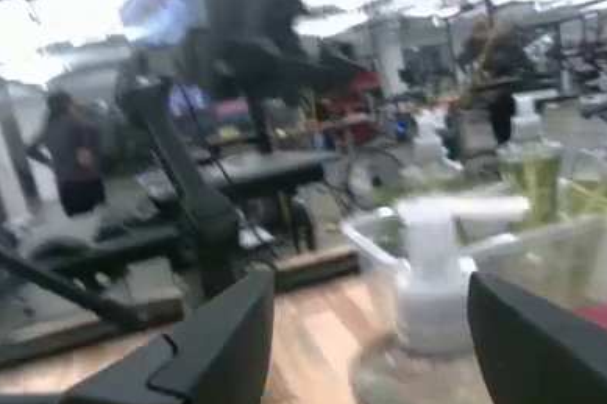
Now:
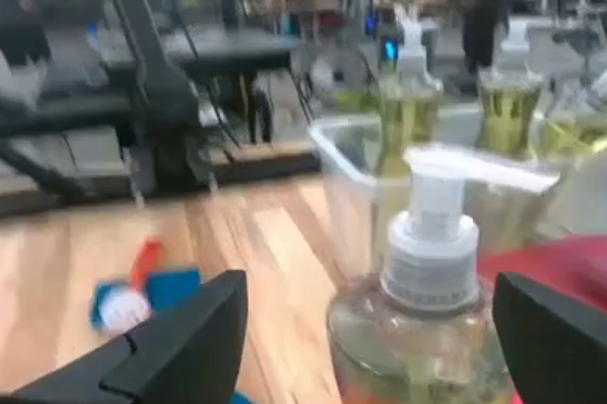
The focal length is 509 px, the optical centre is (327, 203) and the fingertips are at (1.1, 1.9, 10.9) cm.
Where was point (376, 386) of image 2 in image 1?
out of view
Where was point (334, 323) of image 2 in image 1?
[361, 383]
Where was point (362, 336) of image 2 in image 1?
[389, 389]
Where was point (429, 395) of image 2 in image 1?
out of view
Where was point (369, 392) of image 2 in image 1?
out of view
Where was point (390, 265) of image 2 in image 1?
[402, 314]
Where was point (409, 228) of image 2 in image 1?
[412, 274]
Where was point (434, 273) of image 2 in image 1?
[441, 312]
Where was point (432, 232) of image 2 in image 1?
[433, 276]
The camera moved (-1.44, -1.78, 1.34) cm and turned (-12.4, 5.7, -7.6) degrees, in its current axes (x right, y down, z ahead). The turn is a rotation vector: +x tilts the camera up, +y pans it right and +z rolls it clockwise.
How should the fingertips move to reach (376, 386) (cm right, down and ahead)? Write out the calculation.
In image 1: out of view, so can't triangulate
Depth ~ 15.0 cm
Right of the camera = (x - centre x) * depth / focal length = (376 - 327) * 15.0 / 509 = 1.4 cm
Down from the camera = (y - centre y) * depth / focal length = (386 - 203) * 15.0 / 509 = 5.4 cm
From the fingertips = (right, down, depth) - fingertips = (1.4, 5.4, 15.0) - (1.1, 1.9, 10.9) = (0.3, 3.5, 4.1) cm
Is that point where the fingertips would close? no
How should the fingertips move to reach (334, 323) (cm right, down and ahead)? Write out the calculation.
In image 1: (361, 383)
Lens distortion: small
Without the rotation = (361, 383) rotated by (12.4, -5.7, 7.6) degrees = (294, 266)
Shift in y = 266 - 323 = -57 px
Pixels from centre = 266 - 203 = 63 px
Depth = (focal length * move down - pixels from centre * move ahead) / shift = (509 * (-1.78) - 63 * 1.34) / (-57) = (-906.02 - 84.42) / (-57) = -990.44 / (-57) = 17.4 cm
Right of the camera = (x - centre x) * depth / focal length = (334 - 327) * 17.4 / 509 = 0.2 cm
Down from the camera = (y - centre y) * depth / focal length = (323 - 203) * 17.4 / 509 = 4.1 cm
From the fingertips = (right, down, depth) - fingertips = (0.2, 4.1, 17.4) - (1.1, 1.9, 10.9) = (-0.9, 2.2, 6.5) cm
Is that point where the fingertips would close? no
